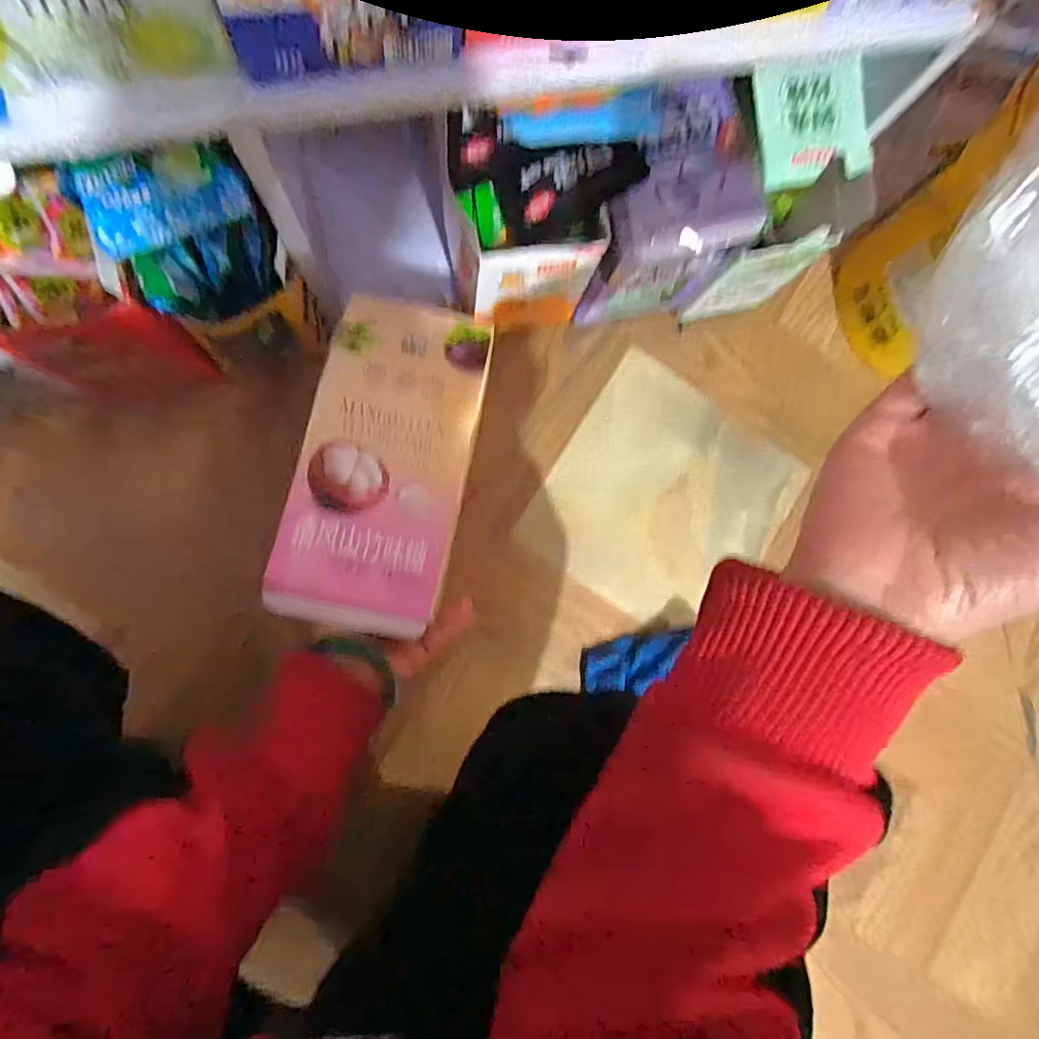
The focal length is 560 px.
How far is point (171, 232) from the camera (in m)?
0.380
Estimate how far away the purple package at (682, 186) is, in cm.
56.4
